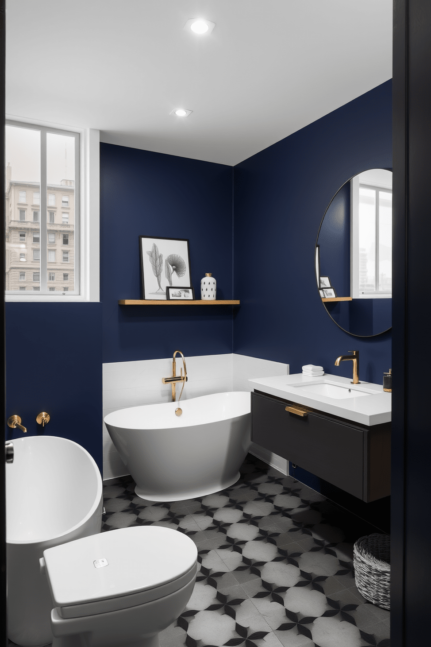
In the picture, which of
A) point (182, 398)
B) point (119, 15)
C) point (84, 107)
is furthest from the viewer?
point (182, 398)

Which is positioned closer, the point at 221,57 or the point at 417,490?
the point at 417,490

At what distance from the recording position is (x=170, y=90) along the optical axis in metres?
2.54

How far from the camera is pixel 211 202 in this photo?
392cm

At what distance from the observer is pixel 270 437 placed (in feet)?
8.66

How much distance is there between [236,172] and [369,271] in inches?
75.0

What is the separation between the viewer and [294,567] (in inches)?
86.1

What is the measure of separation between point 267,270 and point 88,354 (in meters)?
1.63

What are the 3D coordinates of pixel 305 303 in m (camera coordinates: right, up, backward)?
(0.68, 0.15, -3.19)

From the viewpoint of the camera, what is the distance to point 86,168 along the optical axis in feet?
10.4

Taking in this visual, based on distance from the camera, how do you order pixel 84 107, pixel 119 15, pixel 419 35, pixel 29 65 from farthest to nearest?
pixel 84 107 → pixel 29 65 → pixel 119 15 → pixel 419 35

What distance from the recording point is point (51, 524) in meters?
2.34

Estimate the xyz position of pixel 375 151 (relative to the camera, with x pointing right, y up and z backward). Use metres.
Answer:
(0.96, 1.04, -2.55)

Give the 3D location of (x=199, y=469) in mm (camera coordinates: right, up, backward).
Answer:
(-112, -1008, -2930)

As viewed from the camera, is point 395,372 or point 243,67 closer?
point 395,372

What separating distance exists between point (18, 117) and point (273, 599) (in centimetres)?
330

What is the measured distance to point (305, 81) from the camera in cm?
244

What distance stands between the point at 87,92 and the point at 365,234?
75.4 inches

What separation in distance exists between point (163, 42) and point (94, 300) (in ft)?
5.79

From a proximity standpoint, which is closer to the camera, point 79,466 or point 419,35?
point 419,35

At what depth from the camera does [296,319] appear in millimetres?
3294

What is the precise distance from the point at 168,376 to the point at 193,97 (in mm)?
2154

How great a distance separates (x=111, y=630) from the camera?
1391mm
